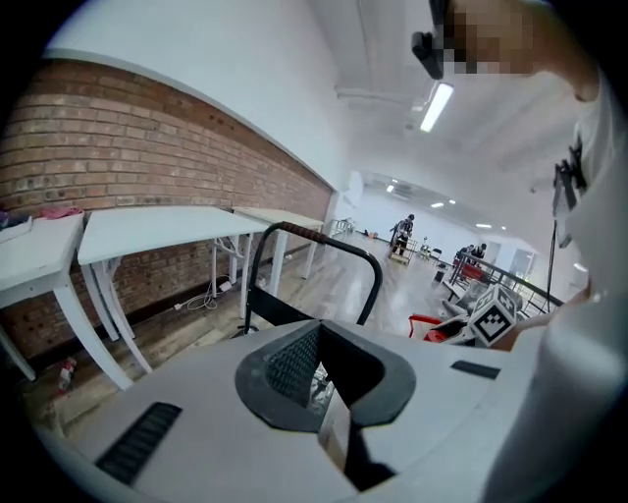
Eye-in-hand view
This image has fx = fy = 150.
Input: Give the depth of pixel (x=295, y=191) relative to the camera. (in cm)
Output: 201.7 cm
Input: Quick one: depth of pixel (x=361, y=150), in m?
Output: 3.147 m
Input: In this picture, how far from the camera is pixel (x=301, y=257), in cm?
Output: 256.8 cm
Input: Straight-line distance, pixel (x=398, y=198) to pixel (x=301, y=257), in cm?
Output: 414.3 cm
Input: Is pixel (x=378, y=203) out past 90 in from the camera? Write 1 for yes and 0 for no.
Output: 1
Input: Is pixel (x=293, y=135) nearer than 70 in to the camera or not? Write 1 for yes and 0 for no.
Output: 1
